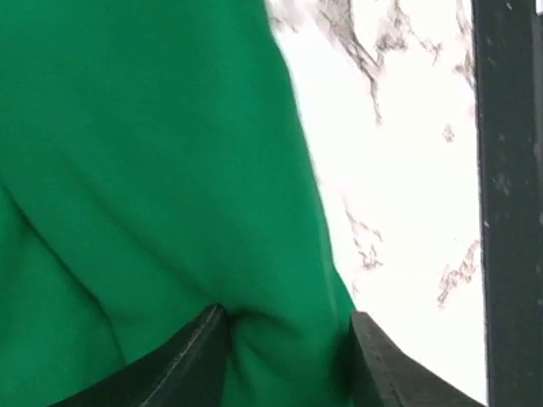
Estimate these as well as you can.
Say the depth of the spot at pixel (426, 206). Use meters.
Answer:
0.242m
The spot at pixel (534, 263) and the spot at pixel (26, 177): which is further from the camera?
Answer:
the spot at pixel (534, 263)
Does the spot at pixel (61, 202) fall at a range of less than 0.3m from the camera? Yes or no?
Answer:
yes
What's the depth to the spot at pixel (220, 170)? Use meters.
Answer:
0.130m
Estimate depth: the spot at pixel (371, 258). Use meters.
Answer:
0.226m
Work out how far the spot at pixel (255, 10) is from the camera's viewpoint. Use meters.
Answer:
0.135m
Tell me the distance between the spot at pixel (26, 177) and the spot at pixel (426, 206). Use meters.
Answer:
0.166m
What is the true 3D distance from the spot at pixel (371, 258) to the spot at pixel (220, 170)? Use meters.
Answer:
0.115m
